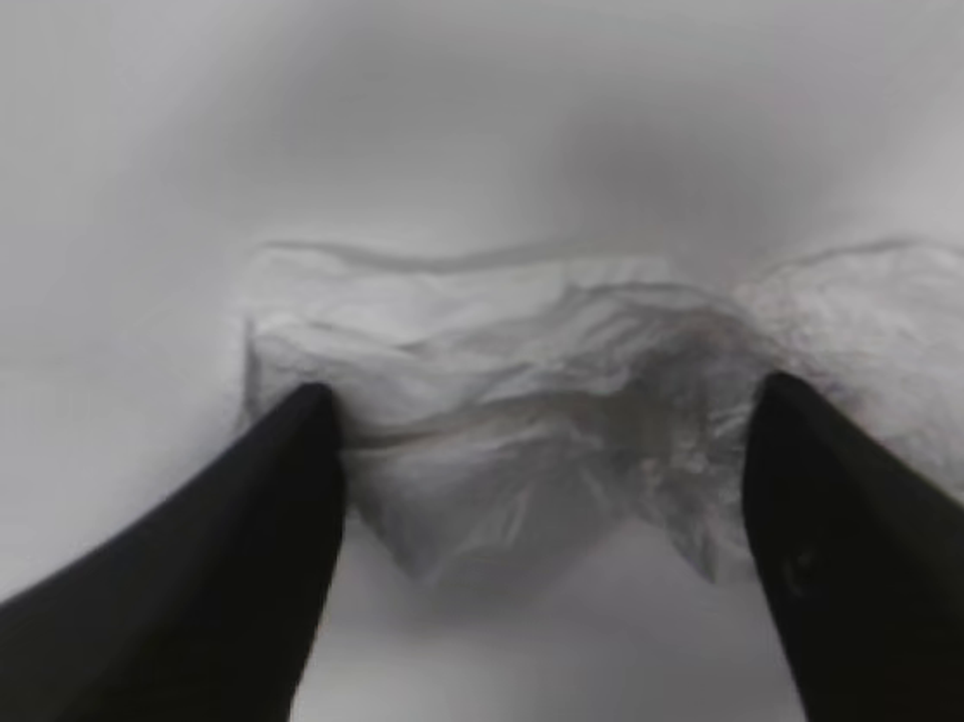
need to line up on the crumpled wad @ 657,394, how much each way
Use inches. -> Right 0.6in, up 0.4in
